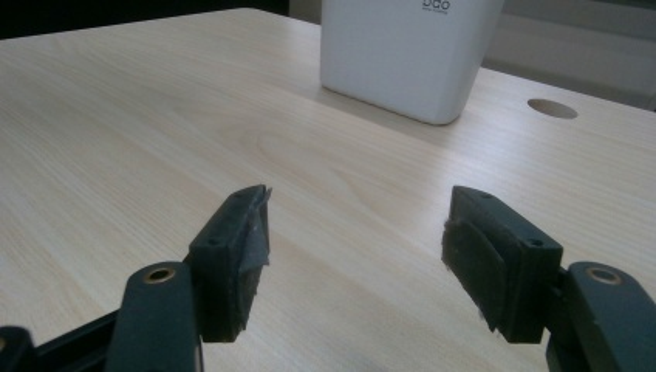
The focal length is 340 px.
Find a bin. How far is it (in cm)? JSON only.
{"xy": [403, 53], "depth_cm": 27.7}
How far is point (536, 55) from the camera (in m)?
1.37
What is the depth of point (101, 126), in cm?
25.5
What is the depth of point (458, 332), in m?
0.14
